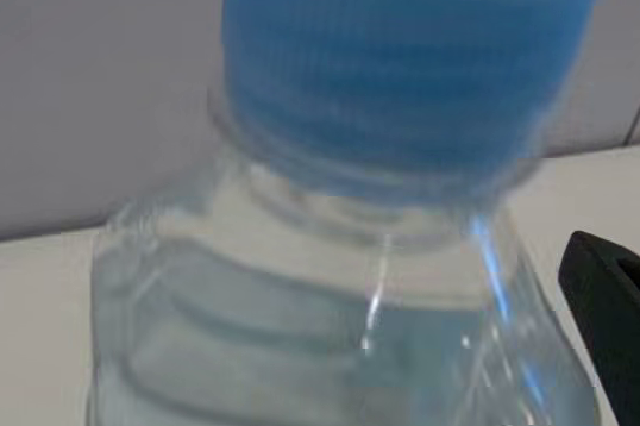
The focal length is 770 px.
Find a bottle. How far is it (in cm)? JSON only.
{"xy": [342, 411], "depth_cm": 25.3}
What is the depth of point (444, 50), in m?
0.322
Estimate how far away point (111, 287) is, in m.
0.295
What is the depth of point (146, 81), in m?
0.291
